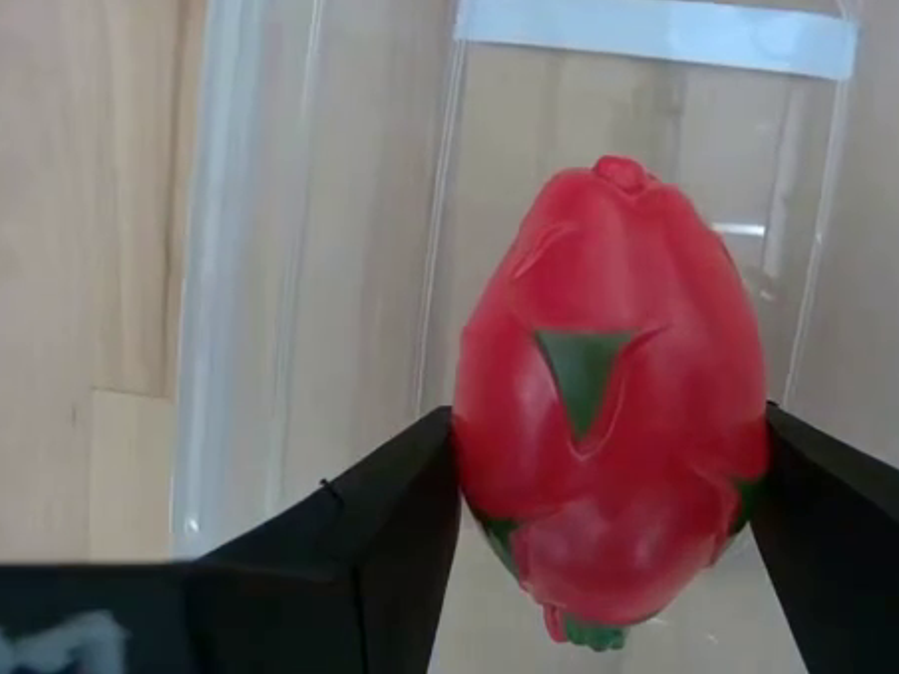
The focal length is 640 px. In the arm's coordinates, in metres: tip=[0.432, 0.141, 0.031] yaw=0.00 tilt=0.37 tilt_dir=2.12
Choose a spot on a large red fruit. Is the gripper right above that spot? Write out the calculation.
Large red fruit: pixel (611, 376)
Where the gripper would land: (602, 428)
Gap right in the picture ≈ 0.004 m
Gap up in the picture ≈ 0.012 m
Picture right, in the arm's axes = (cos(yaw), sin(yaw)) = (cos(0.00), sin(0.00)) = (1.000, 0.000)
Picture up, in the arm's axes = (-sin(yaw), cos(yaw)) = (0.000, 1.000)
Move = gap right × picture right + gap up × picture up = 0.004 × (1.000, 0.000) + 0.012 × (0.000, 1.000) = (0.004, 0.012) m
Goal = tip + move = (0.432, 0.141) + (0.004, 0.012) = (0.436, 0.153) m
Distance to move = √(0.004² + 0.012²) = 0.013 m
Lined up (within 0.02 m)? 0.013 < 0.02, so yes
